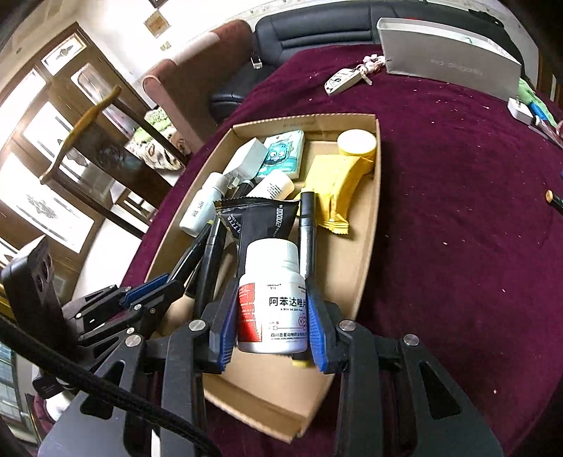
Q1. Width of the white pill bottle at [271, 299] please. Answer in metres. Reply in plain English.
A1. The real width of the white pill bottle at [271, 299] is roughly 0.03 m.

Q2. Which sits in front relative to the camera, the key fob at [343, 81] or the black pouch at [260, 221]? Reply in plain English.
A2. Weighing the key fob at [343, 81] against the black pouch at [260, 221] for camera distance, the nearer is the black pouch.

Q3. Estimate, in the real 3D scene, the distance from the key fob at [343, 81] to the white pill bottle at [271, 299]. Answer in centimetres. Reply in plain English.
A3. The key fob at [343, 81] and the white pill bottle at [271, 299] are 36 cm apart.

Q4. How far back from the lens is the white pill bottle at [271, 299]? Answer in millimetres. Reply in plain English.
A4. The range from the camera to the white pill bottle at [271, 299] is 93 mm.

